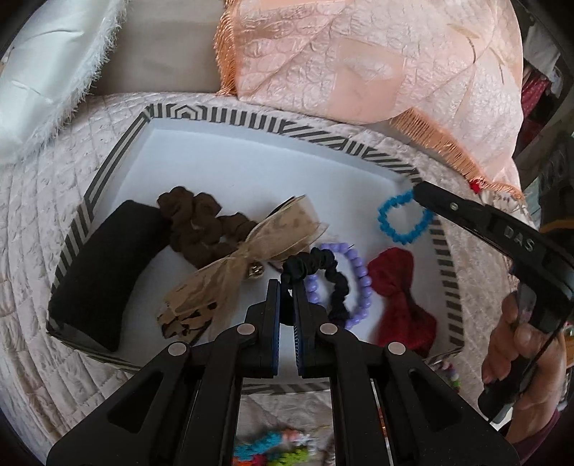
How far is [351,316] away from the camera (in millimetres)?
157

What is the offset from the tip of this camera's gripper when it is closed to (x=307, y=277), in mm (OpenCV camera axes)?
(17, -3, 28)

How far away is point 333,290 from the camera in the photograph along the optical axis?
168 millimetres

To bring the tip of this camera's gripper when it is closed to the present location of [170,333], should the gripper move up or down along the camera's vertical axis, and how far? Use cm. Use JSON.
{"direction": "down", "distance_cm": 2.7}

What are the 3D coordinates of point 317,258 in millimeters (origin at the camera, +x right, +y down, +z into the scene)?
(22, 15, 144)

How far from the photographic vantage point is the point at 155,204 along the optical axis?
16.1cm

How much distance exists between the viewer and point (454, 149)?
0.344 m

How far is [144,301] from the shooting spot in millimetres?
125

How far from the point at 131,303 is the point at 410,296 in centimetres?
21.8

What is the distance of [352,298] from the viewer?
17.0cm

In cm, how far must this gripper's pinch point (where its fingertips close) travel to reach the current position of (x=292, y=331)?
3.8

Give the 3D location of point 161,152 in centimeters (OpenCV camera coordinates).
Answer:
(-12.2, -8.3, 18.6)

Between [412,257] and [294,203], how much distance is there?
13.6 cm

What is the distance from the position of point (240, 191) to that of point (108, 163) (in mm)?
121

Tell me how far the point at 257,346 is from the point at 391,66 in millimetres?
365

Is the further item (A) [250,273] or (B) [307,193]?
(B) [307,193]

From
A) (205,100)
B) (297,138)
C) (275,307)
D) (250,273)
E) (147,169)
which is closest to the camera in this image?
(275,307)

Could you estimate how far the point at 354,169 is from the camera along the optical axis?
0.823 feet

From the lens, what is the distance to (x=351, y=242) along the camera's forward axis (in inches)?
7.76

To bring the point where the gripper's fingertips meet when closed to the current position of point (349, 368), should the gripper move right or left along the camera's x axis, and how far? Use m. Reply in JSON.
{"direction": "right", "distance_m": 0.020}

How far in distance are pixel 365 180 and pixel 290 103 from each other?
159mm

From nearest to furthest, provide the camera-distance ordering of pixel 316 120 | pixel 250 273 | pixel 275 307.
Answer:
pixel 275 307 → pixel 250 273 → pixel 316 120

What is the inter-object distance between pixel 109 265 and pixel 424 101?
43.8 centimetres

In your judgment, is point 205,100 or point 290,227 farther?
point 205,100

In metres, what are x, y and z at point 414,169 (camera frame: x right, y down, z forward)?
(0.171, -0.086, 0.244)

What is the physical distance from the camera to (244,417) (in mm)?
108

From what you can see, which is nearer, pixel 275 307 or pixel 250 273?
pixel 275 307
